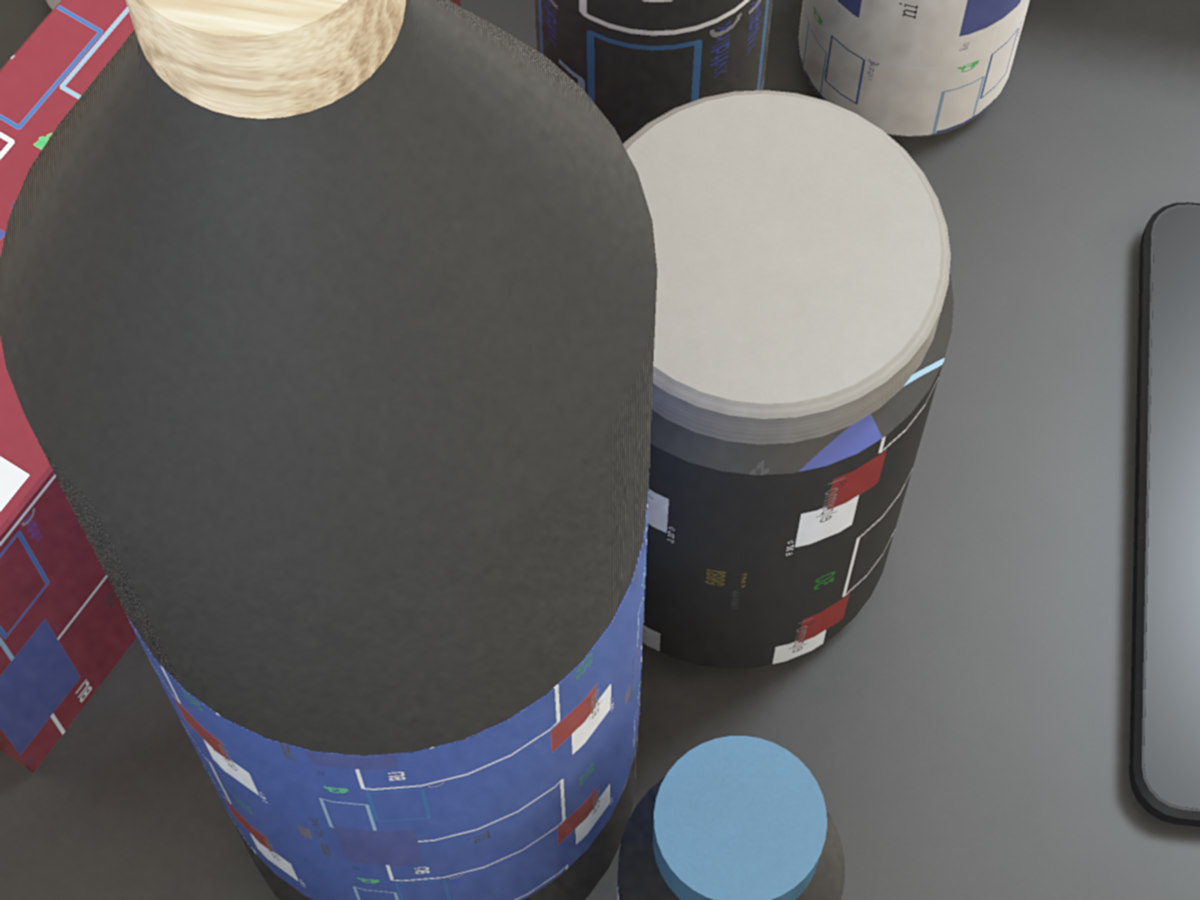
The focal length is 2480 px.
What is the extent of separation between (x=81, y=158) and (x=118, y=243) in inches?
0.55

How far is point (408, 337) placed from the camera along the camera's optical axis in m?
0.294

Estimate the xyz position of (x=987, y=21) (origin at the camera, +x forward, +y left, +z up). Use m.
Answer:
(0.562, -0.088, 0.097)

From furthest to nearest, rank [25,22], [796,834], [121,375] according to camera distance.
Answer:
[25,22]
[796,834]
[121,375]

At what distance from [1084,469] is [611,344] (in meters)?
0.277

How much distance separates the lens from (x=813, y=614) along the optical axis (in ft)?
1.722

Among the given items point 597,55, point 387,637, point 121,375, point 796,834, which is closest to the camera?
point 121,375

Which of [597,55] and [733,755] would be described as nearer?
[733,755]

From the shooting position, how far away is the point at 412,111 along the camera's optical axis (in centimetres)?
28.1

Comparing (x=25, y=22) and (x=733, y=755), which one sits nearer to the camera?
(x=733, y=755)

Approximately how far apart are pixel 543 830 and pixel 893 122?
221 mm

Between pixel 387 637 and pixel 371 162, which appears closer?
pixel 371 162

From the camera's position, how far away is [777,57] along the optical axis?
617 millimetres

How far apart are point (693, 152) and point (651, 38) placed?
0.249ft

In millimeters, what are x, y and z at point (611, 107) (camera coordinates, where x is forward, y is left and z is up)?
(548, -3, 76)

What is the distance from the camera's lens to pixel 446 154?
0.287 m

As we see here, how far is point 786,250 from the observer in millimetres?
443

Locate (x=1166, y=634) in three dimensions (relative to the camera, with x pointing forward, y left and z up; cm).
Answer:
(54.7, -12.5, -4.1)

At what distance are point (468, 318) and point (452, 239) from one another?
0.011 m

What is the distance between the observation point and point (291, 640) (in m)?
0.336

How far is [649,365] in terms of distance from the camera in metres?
0.338

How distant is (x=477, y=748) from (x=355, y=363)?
11.4cm

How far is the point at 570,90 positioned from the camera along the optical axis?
1.090 ft
